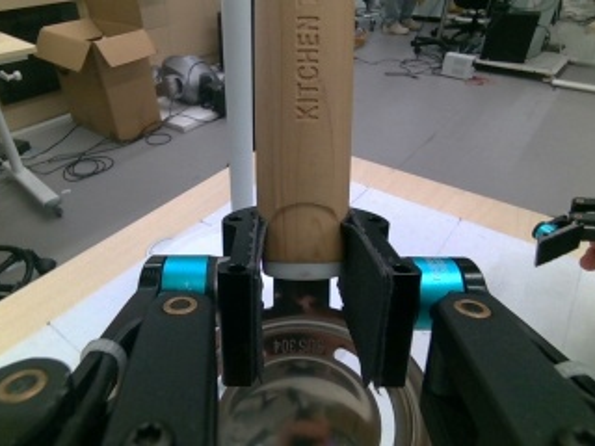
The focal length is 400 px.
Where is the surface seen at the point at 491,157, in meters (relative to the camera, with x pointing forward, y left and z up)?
(2.076, -0.953, 0.327)

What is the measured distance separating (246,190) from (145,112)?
209.0cm

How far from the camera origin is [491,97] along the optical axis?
279.8cm

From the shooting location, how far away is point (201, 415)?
45mm

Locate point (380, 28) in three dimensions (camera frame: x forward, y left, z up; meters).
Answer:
(4.253, -0.849, 2.021)

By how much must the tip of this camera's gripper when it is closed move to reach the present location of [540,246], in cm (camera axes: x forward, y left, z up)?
(20.4, -18.0, -1.1)

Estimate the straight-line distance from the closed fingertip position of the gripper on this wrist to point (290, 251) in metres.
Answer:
0.013

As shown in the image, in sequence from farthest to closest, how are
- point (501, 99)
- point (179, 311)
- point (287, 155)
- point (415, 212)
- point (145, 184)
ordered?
1. point (501, 99)
2. point (145, 184)
3. point (415, 212)
4. point (287, 155)
5. point (179, 311)

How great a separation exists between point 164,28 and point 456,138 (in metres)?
2.075

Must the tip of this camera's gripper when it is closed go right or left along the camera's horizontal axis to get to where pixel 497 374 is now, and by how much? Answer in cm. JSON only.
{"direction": "right", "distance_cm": 2.6}

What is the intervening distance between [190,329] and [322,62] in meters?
0.065

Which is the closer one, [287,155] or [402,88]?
[287,155]

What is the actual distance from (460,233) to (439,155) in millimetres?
1713

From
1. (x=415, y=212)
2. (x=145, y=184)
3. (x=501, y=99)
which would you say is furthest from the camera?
(x=501, y=99)

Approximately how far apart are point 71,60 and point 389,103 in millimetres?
1869

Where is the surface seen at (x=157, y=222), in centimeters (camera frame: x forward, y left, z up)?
(51.3, 18.4, 0.1)

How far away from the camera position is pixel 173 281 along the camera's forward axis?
0.253 ft

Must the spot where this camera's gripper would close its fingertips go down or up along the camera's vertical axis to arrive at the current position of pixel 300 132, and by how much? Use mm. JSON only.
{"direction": "up", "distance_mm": 27}

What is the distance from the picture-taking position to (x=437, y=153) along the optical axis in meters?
2.101

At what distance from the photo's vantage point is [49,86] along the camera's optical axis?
2290mm

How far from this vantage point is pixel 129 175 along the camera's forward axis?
184.0 cm

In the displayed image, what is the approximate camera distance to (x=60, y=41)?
1869 mm

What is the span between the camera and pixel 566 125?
2.427 metres

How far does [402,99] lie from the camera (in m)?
2.728

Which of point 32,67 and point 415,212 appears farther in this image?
point 32,67

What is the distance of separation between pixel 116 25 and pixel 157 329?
8.204 ft

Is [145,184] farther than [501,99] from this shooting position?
No
